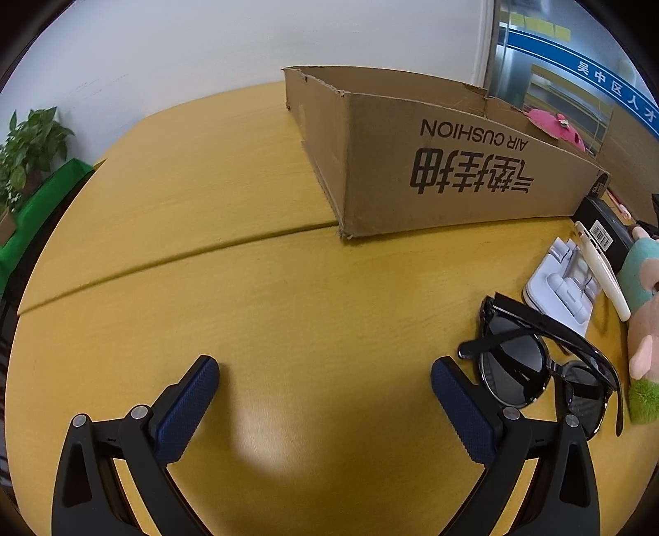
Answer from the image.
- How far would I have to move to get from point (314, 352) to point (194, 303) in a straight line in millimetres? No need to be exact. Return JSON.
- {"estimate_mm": 78}
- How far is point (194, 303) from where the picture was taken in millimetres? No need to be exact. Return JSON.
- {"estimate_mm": 137}
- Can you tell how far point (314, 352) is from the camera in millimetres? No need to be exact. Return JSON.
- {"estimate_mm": 121}
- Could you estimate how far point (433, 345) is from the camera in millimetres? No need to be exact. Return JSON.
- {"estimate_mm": 122}
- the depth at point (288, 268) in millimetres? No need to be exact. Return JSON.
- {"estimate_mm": 153}
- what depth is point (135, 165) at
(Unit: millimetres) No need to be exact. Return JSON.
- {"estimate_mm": 275}
